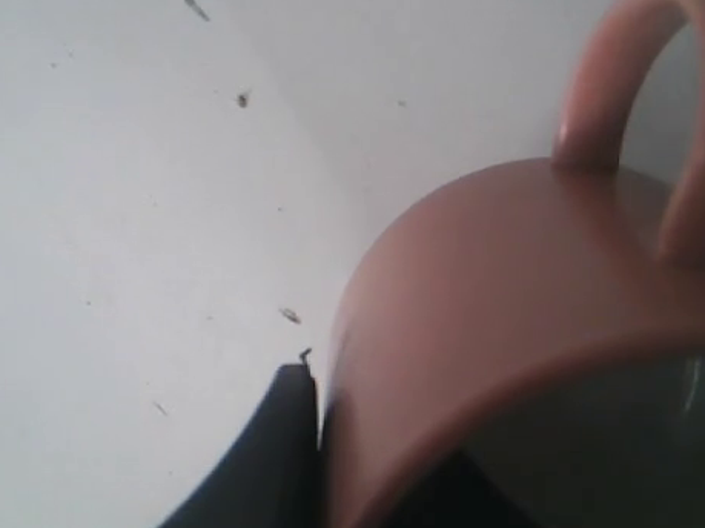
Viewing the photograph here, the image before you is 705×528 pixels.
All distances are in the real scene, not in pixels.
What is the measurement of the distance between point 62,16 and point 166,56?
2.5 cm

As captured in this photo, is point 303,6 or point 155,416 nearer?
point 303,6

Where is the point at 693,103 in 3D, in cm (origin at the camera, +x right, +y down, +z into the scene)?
(7.6, -3.6, 17.1)

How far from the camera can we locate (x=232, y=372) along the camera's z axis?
18.6 centimetres

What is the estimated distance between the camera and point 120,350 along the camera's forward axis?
0.186 m

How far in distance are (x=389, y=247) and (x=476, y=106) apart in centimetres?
3.9

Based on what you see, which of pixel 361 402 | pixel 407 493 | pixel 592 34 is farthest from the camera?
pixel 592 34

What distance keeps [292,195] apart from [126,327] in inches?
2.06

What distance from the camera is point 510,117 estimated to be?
0.172m

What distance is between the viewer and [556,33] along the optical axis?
168mm

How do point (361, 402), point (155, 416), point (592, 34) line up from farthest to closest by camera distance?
point (155, 416)
point (592, 34)
point (361, 402)

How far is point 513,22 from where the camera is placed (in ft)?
0.551

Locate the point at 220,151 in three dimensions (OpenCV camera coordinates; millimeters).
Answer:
(-31, -26, 175)

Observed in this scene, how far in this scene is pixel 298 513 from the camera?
81mm

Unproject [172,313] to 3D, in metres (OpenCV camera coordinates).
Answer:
(-0.044, 0.012, 0.184)

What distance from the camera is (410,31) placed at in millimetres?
169

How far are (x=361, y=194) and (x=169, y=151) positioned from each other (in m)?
0.046

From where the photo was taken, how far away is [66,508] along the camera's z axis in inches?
7.67

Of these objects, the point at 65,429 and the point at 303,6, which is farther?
the point at 65,429

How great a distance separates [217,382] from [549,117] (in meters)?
0.101

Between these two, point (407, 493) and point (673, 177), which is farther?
point (673, 177)

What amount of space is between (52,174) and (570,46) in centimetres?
12.3

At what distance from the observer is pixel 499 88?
0.561 feet
